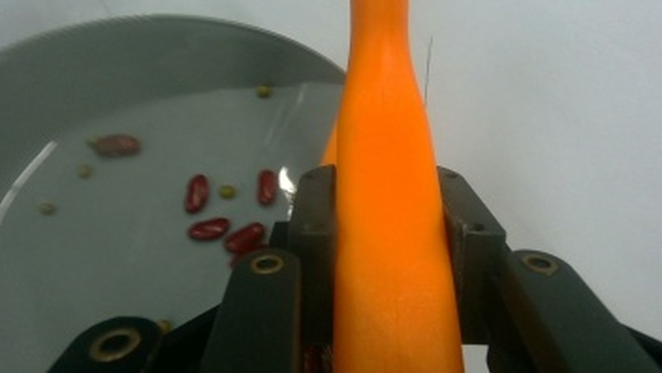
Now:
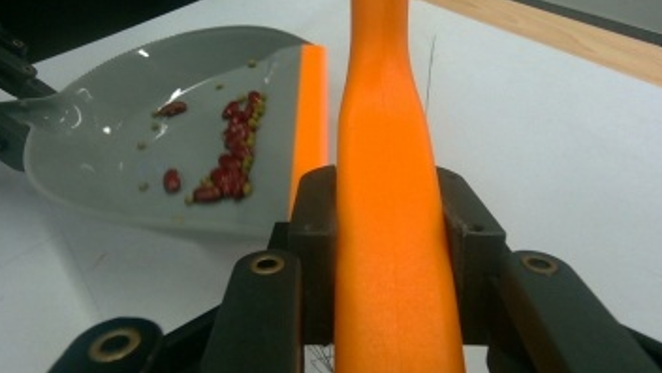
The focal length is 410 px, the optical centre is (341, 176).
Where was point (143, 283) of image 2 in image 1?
[56, 262]
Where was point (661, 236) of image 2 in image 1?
out of view
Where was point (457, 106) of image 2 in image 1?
[552, 23]
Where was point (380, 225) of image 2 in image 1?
moved
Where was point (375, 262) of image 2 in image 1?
moved
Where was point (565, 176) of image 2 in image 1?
out of view
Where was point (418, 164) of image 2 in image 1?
moved
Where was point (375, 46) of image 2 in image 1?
moved
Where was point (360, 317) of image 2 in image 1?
moved
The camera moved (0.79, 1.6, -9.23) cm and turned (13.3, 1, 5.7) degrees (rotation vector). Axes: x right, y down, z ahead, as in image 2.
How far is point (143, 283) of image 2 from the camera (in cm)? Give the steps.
Match in image 1: (56, 262)
Lens distortion: small
Corrected for the turn = (56, 262) rotated by (-13.3, -1, -5.7) degrees = (35, 403)
Disparity in y = 403 − 283 = 120 px
Pixels from centre = 403 − 176 = 227 px
Depth = (focal length × move down − pixels from centre × move ahead) ÷ disparity = (410 × 1.6 − 227 × (-9.23)) ÷ 120 = (656 − (-2095.21)) ÷ 120 = 2751.21 ÷ 120 = 22.9 cm
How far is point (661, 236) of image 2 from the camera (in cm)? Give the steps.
Match in image 1: out of view, so can't triangulate
Depth by eye ≈ 22.2 cm
